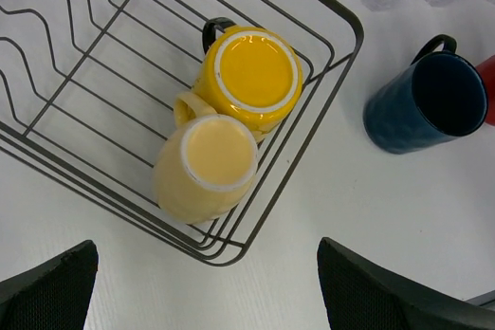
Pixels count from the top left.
- If the camera faces along -z, as in OpenGL, which would have the larger z coordinate, the pale yellow mug at (x=204, y=173) or the red mug at (x=492, y=70)?
- the pale yellow mug
- If the picture were mirrored horizontally, on which side of the red mug at (x=492, y=70) would the pale yellow mug at (x=204, y=173) show up, right or left?
- right
- If the camera focused exactly on the red mug at (x=492, y=70), would the pale yellow mug at (x=204, y=173) be blurred because it lies in front of the focus or behind the focus?
- in front of the focus
- In image pixels, stepping by dx = x of the orange-yellow mug at (x=250, y=75) minus x of the red mug at (x=492, y=70) moves you which way, right or left?
- left
- Picture a shutter sliding down over the image from the top. Which gets covered first: the red mug at (x=492, y=70) or the pale yellow mug at (x=204, y=173)?
- the red mug
